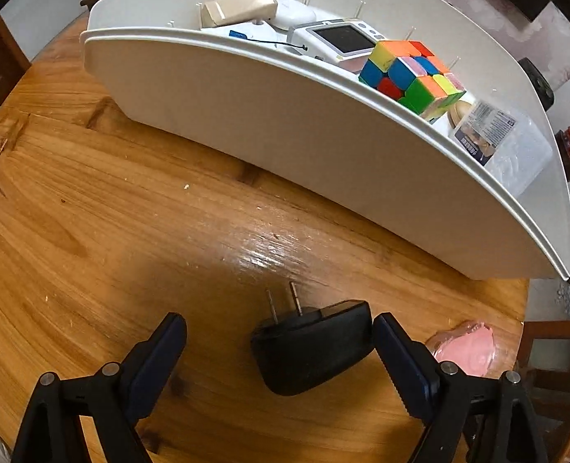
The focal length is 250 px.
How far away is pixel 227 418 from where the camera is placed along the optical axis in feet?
0.34

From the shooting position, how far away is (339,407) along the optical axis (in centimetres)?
11.4

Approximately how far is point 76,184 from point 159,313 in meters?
0.10

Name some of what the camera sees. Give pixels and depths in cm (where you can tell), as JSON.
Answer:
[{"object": "colourful cube", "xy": [409, 74], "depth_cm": 11.1}, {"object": "black plug adapter", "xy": [313, 349], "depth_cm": 9.6}, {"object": "wooden table", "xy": [111, 218], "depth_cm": 12.1}, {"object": "white bin", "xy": [276, 106], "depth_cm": 8.1}, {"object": "wooden block", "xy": [239, 7]}, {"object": "clear plastic box", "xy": [503, 139]}]

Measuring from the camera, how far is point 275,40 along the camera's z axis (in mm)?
160

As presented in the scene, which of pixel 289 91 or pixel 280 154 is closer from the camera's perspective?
pixel 289 91

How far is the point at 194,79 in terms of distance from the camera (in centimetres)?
8.0

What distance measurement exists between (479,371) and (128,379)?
186 mm

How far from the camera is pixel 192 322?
0.378 ft

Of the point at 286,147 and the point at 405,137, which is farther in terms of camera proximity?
the point at 286,147

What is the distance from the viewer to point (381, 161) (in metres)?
0.08

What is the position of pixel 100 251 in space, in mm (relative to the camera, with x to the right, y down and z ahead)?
(-103, 9, 115)

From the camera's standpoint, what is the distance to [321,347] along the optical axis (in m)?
0.10

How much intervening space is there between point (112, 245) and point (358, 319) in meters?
0.13

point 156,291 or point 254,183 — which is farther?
point 254,183

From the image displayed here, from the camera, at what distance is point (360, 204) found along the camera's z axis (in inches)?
4.91

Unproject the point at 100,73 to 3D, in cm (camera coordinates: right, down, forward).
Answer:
(-9.2, -8.3, 8.5)

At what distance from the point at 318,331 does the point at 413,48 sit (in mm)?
178
